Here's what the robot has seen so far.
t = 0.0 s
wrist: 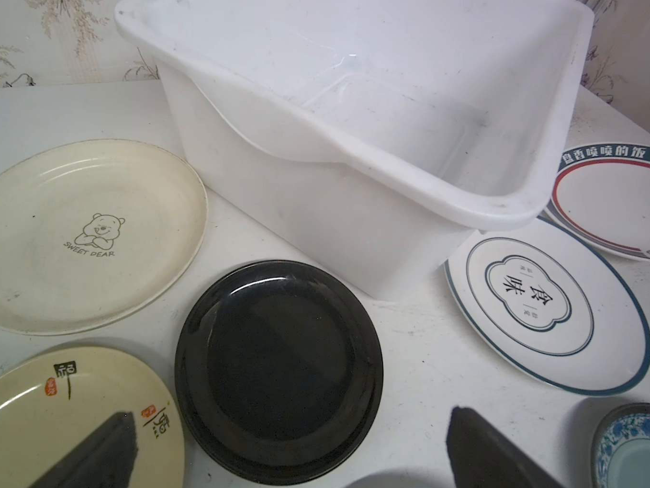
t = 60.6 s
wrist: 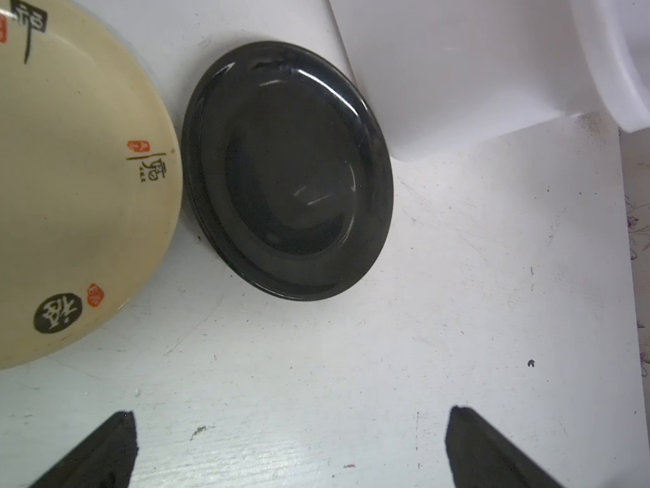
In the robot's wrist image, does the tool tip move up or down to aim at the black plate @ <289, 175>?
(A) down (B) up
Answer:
B
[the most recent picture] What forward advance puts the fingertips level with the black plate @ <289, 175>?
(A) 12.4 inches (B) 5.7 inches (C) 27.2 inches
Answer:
B
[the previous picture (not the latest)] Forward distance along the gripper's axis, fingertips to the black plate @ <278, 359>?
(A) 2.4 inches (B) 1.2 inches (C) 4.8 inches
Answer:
C
